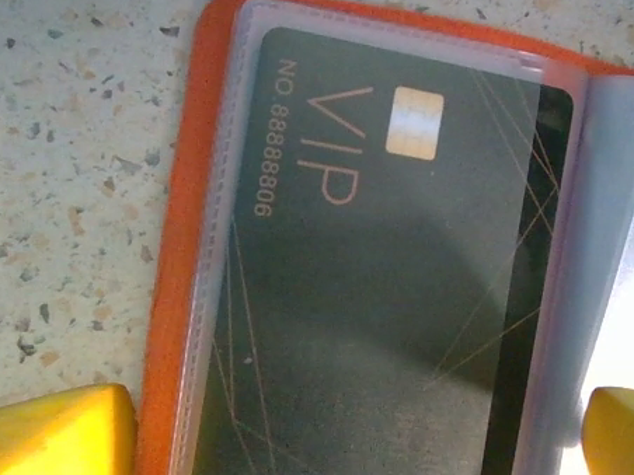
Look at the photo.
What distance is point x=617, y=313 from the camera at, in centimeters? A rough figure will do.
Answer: Its depth is about 9 centimeters.
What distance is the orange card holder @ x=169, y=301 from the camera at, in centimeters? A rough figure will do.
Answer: Its depth is about 9 centimeters.
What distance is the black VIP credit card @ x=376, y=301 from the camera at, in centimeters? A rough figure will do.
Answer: Its depth is about 9 centimeters.
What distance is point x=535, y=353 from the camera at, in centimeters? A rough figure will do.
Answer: Its depth is about 9 centimeters.
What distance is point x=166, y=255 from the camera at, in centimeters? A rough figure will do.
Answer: Its depth is about 9 centimeters.
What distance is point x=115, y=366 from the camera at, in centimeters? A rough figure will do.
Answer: Its depth is about 10 centimeters.
